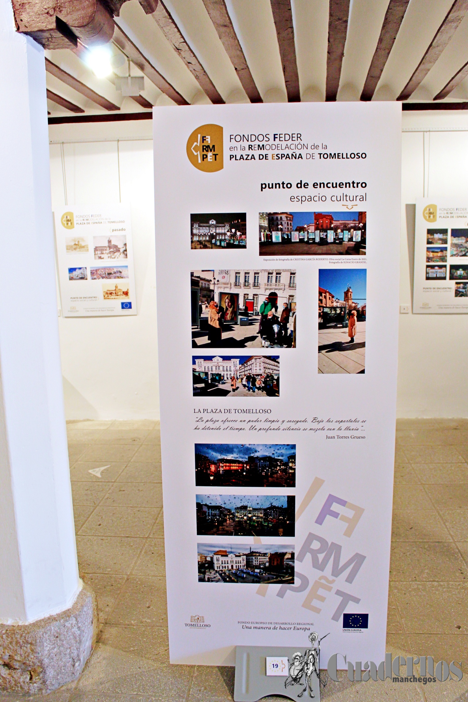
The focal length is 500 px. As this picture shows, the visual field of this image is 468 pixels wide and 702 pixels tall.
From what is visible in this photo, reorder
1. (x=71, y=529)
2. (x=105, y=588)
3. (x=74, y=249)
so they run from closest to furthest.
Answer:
(x=71, y=529), (x=105, y=588), (x=74, y=249)

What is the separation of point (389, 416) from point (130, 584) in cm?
194

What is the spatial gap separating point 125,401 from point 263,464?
164 inches

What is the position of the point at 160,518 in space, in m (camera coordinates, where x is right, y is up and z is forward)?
(-0.56, -1.27, 3.79)

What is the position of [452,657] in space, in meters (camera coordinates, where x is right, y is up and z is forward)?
(1.02, -1.43, 2.34)

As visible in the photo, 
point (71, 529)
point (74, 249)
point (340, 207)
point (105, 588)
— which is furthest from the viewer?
point (74, 249)

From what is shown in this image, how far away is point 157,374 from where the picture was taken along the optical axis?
20.0ft

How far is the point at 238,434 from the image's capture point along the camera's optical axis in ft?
6.72

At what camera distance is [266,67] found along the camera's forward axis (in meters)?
4.35

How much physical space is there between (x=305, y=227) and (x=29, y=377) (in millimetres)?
1266

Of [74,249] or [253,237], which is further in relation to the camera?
[74,249]

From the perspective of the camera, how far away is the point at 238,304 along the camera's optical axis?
6.36 feet

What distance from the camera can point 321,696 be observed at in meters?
2.12

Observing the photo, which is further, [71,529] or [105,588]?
[105,588]

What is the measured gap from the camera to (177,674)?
7.40ft

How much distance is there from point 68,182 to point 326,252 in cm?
463

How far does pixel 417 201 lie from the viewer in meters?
5.37

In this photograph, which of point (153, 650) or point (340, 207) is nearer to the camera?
point (340, 207)

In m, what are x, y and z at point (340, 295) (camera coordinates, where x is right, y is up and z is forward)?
(0.41, 0.21, 1.93)

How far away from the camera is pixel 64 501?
2239 mm

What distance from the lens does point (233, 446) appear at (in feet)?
6.79

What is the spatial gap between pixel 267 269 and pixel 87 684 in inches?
77.8

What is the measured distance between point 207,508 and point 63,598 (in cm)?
80
